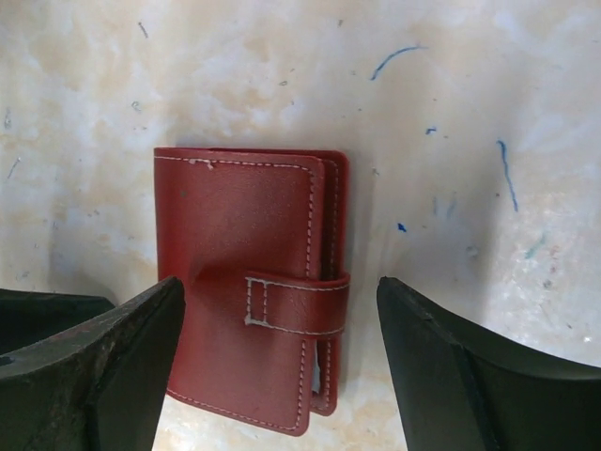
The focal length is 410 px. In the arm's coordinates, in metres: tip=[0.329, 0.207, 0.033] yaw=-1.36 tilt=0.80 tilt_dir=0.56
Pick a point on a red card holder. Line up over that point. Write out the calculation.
Red card holder: at (250, 204)
Where the gripper would land: (282, 284)
Offset right in the picture: about -0.010 m
Offset up in the picture: about 0.030 m
Picture right, in the arm's axes = (cos(yaw), sin(yaw)) = (cos(-1.36), sin(-1.36)) = (0.209, -0.978)
Picture up, in the arm's axes = (-sin(yaw), cos(yaw)) = (0.978, 0.209)
Move = offset right * picture right + offset up * picture up = -0.010 * (0.209, -0.978) + 0.030 * (0.978, 0.209) = (0.027, 0.016) m
Goal = tip + move = (0.329, 0.207) + (0.027, 0.016) = (0.356, 0.223) m
Length of the move = sqrt(0.027^2 + 0.016^2) = 0.031 m
Lined up before moving (within 0.02 m)? 0.031 >= 0.02, so no
